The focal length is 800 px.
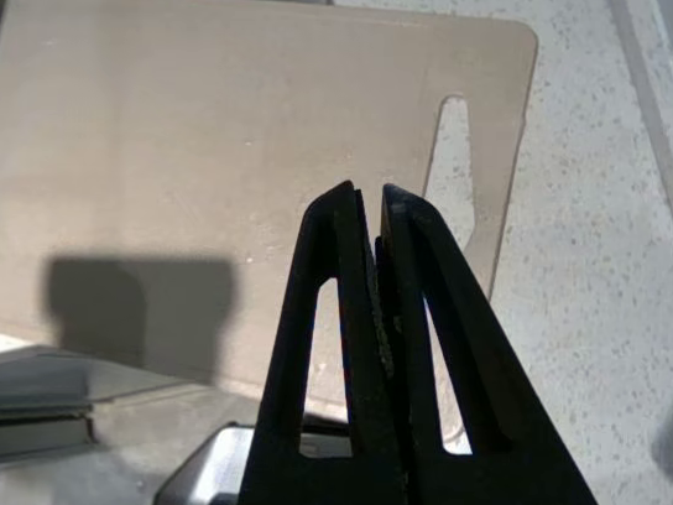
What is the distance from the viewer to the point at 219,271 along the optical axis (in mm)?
510

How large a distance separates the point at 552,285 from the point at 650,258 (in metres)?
0.055

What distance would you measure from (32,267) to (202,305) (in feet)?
0.436

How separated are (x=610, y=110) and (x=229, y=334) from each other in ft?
0.872

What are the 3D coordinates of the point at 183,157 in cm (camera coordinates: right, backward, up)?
(-10.4, -53.0, 6.4)

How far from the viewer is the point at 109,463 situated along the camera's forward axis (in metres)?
1.480

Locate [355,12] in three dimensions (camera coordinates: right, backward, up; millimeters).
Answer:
(12, -515, 156)

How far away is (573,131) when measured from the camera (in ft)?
1.543

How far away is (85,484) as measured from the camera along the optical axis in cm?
148.6

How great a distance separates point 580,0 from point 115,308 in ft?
1.159

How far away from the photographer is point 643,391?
1.431 ft

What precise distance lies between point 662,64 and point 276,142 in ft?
0.764

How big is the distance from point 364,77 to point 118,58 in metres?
0.182

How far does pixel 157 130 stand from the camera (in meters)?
0.539

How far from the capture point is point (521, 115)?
0.478m

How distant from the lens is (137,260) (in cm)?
52.6

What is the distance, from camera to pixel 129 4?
22.02 inches

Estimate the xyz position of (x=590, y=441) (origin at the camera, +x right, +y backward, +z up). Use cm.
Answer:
(13.7, -43.7, -10.3)
